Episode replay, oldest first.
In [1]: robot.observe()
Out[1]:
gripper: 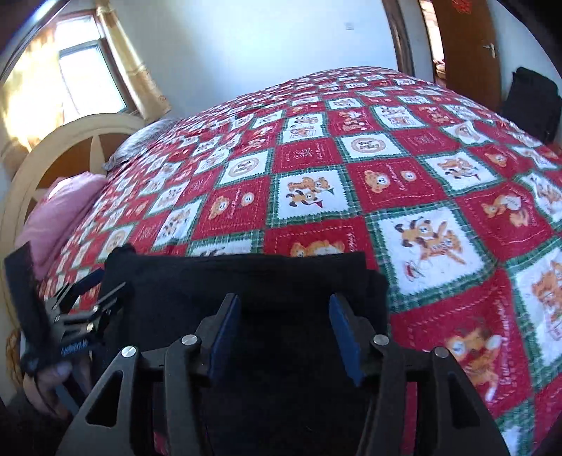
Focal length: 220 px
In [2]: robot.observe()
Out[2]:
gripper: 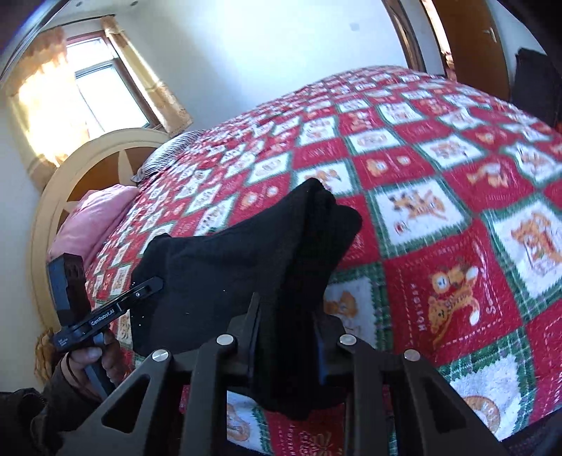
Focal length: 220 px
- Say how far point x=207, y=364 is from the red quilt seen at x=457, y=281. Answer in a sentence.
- My estimate is 155 mm.
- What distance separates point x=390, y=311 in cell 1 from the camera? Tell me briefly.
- Close to 122 mm.
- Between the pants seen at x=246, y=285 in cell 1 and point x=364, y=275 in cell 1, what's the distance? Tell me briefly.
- About 76 mm, straight-line.
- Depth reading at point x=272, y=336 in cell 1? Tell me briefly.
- Looks like 122 mm.
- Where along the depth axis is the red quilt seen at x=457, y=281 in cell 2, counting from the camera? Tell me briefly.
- About 112 mm from the camera.
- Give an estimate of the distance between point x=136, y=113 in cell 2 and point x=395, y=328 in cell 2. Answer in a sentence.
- The distance is about 2339 mm.
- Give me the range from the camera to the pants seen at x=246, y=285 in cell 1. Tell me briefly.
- Estimated at 137 mm.
